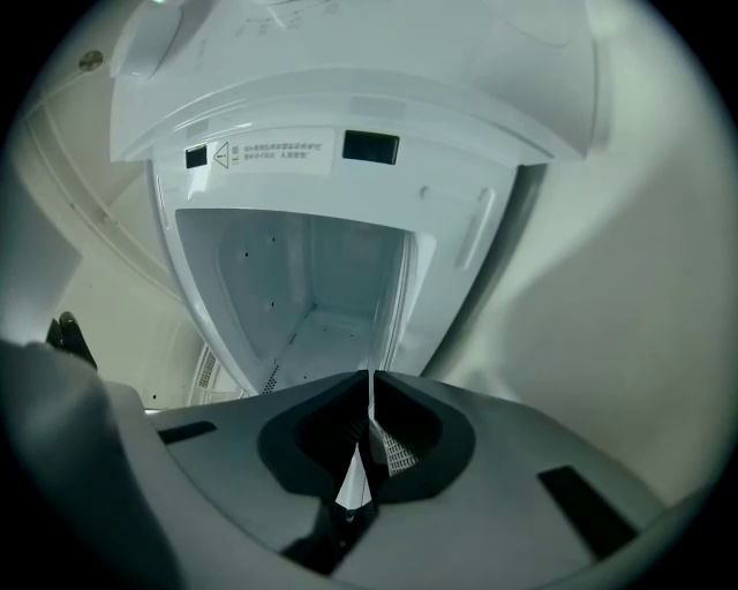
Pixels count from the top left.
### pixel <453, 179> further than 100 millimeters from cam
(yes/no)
no

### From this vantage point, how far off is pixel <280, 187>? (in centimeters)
6.8 centimeters

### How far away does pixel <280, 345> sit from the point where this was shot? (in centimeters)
30.3 centimeters

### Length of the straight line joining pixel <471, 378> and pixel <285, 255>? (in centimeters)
33.1 centimeters

